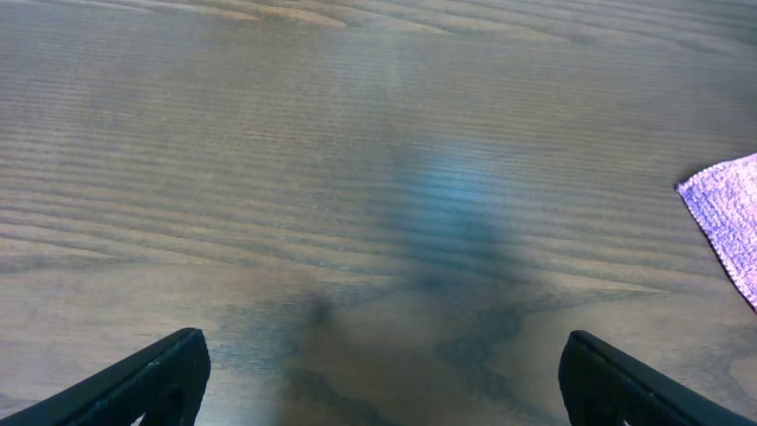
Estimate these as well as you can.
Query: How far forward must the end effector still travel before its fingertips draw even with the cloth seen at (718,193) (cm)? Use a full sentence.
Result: For the fingertips to be even with the cloth, the arm must advance 13.0 cm.
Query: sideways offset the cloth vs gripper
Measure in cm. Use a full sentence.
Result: Laterally, the cloth lies away from the gripper tips by 19.4 cm right.
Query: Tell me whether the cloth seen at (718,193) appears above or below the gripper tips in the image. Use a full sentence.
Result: The cloth seen at (718,193) appears above the gripper tips in the image.
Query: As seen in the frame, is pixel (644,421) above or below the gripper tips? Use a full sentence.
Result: Pixel (644,421) appears below the gripper tips in the frame.
